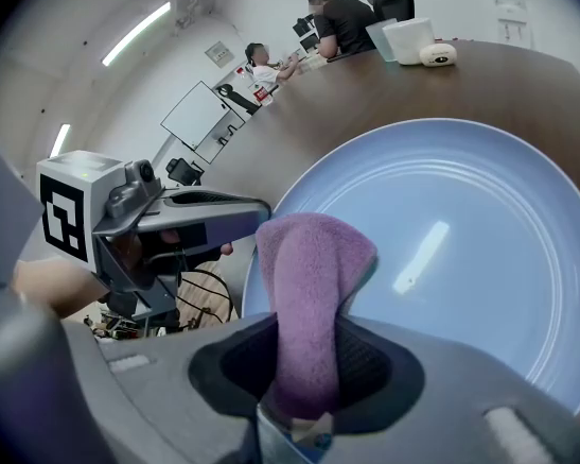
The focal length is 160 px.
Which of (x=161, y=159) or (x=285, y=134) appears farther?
(x=161, y=159)

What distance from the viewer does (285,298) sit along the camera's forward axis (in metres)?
0.094

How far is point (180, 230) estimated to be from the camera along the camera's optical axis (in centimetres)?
11.3

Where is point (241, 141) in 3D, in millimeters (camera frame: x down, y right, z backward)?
(-352, -194, -573)

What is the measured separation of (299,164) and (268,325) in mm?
217

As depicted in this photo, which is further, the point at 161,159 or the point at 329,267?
the point at 161,159

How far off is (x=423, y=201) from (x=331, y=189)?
7.9cm

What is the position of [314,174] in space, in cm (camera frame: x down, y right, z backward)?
(-5.3, 2.2, -14.3)

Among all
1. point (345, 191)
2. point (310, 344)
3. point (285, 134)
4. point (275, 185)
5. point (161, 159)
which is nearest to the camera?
point (310, 344)

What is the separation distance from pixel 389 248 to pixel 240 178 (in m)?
0.353

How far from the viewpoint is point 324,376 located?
69mm

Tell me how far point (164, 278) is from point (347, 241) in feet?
0.531

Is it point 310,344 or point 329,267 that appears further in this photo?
point 329,267

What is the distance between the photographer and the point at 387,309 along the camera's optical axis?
0.276ft

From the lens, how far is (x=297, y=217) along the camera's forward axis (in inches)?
4.51

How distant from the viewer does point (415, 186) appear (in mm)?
102

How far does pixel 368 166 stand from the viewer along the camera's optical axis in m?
0.127

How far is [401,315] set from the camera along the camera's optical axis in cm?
7.7

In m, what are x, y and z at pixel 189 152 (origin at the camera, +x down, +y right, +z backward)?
(-1.846, -2.367, -3.233)

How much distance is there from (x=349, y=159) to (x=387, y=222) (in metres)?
0.066

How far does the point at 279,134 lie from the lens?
35.2 centimetres

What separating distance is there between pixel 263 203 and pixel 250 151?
0.357 meters

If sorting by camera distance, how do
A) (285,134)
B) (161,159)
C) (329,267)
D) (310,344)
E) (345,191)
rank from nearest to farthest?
(310,344)
(329,267)
(345,191)
(285,134)
(161,159)
